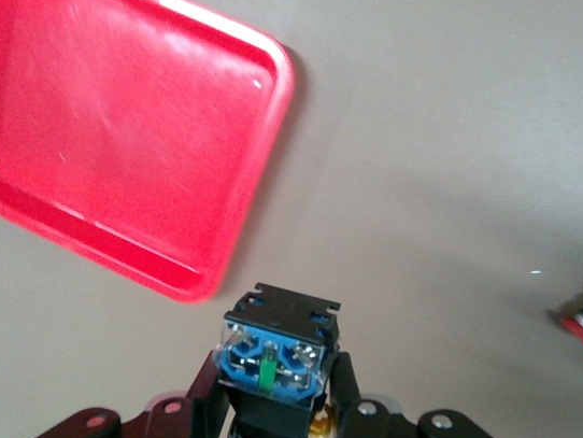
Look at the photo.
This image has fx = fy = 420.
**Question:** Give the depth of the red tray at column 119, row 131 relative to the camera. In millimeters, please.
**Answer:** I'd estimate 419 millimeters.

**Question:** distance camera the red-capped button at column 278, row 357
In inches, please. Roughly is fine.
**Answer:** It's about 5 inches away.

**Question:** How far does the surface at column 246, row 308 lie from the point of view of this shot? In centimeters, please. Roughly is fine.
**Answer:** Estimated at 14 centimeters.

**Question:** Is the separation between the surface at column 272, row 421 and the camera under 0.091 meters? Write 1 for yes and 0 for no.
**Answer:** 0

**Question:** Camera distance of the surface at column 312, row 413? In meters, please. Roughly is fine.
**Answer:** Maybe 0.13 meters.

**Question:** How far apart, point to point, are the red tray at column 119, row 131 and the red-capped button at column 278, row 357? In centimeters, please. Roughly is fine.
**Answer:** roughly 36 centimeters

